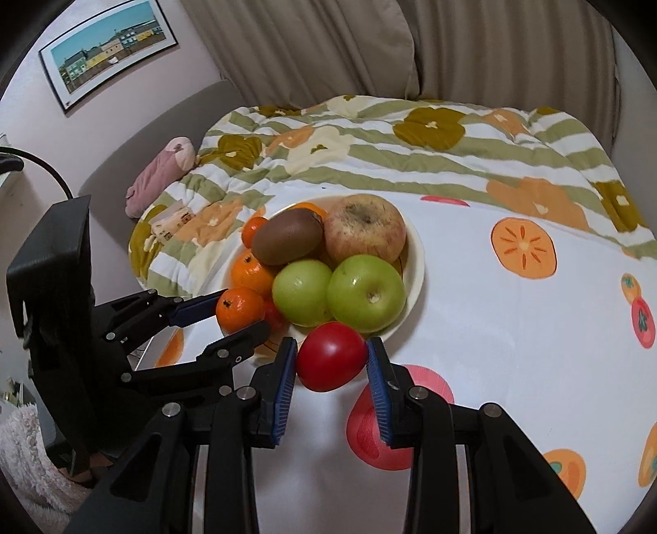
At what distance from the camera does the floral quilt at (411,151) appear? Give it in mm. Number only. 663
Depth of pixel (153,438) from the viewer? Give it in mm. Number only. 49
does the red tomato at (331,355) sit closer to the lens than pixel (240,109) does yes
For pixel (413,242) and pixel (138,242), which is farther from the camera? pixel (138,242)
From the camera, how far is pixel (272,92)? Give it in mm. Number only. 1168
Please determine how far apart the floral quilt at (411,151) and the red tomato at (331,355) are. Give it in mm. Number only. 740
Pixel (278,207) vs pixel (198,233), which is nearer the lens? pixel (278,207)
